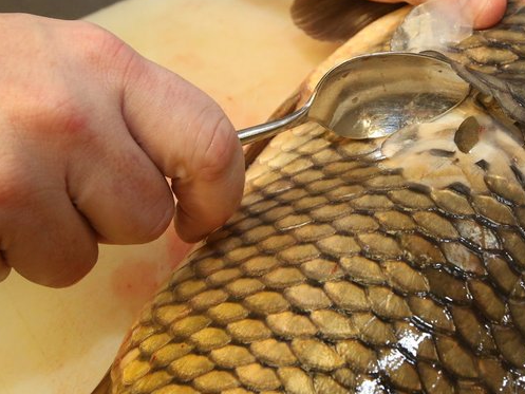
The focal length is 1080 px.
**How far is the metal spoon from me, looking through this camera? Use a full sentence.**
The z-distance from the camera to the metal spoon is 42.4 cm.

